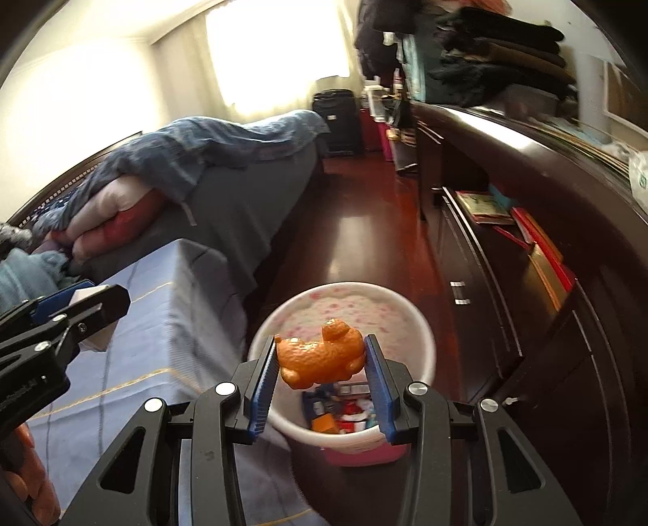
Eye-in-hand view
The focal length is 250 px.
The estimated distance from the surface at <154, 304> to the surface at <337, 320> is 281mm.
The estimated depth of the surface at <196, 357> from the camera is 270mm.
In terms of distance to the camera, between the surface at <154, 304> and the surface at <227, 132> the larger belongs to the surface at <227, 132>.
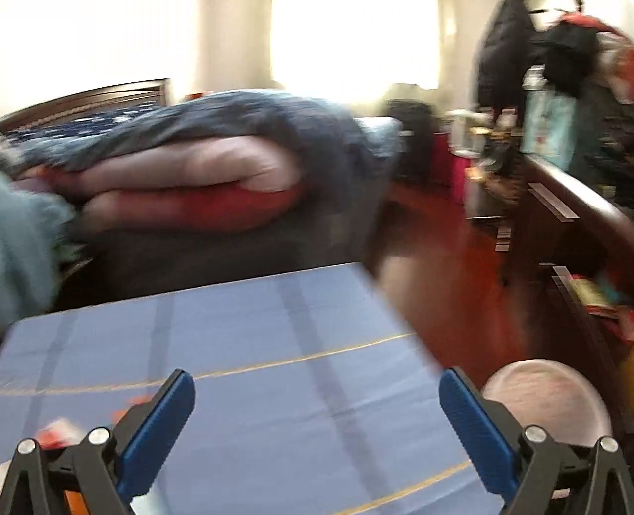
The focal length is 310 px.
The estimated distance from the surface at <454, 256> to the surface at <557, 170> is 818mm.
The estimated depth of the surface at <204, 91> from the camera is 2899mm.
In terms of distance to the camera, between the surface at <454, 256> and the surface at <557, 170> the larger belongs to the surface at <454, 256>.
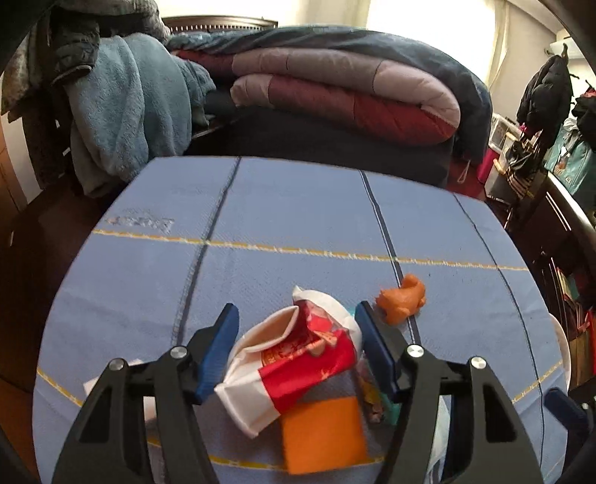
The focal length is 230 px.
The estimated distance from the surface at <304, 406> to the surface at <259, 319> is 71mm.
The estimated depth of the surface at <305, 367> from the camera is 78mm.
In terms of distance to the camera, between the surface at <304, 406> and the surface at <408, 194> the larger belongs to the surface at <408, 194>.
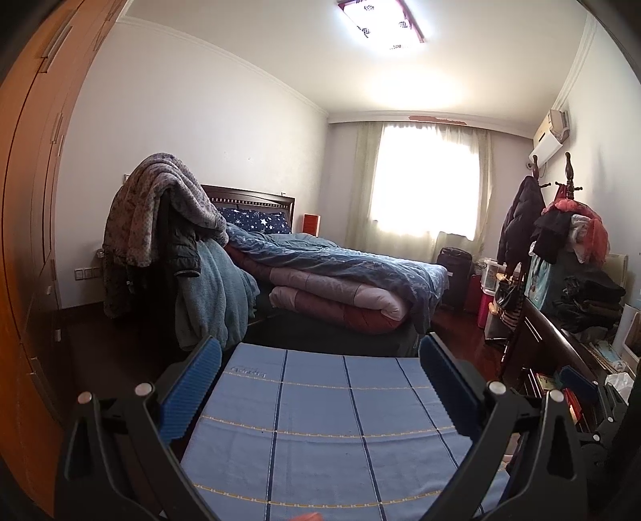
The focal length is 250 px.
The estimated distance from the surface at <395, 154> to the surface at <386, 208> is 808mm.
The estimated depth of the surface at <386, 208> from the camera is 3360mm.
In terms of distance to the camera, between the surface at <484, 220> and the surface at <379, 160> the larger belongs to the surface at <379, 160>.
